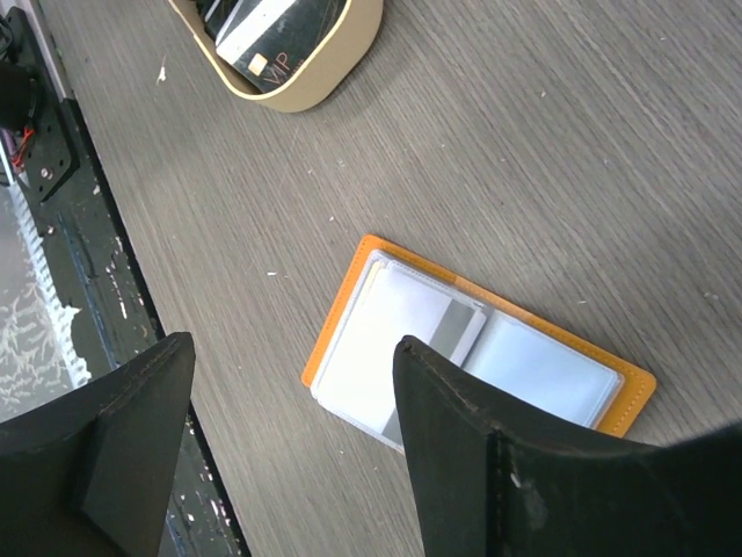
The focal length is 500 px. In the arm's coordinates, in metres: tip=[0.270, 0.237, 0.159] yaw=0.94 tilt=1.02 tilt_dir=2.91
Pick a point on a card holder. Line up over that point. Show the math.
Card holder: at (402, 296)
Spot straight below the gripper: (428, 326)
Error right in the picture ≈ -0.013 m
Error up in the picture ≈ 0.016 m
Picture right, in the arm's axes = (cos(yaw), sin(yaw)) = (cos(0.94), sin(0.94)) = (0.590, 0.808)
Picture up, in the arm's axes = (-sin(yaw), cos(yaw)) = (-0.808, 0.590)
Move = error right × picture right + error up × picture up = -0.013 × (0.590, 0.808) + 0.016 × (-0.808, 0.590) = (-0.021, -0.001) m
New position = tip + move = (0.270, 0.237) + (-0.021, -0.001) = (0.249, 0.236) m
Length of the move = √((-0.021)² + (-0.001)²) = 0.021 m
Lined up before moving (within 0.02 m)? 0.021 ≥ 0.02, so no
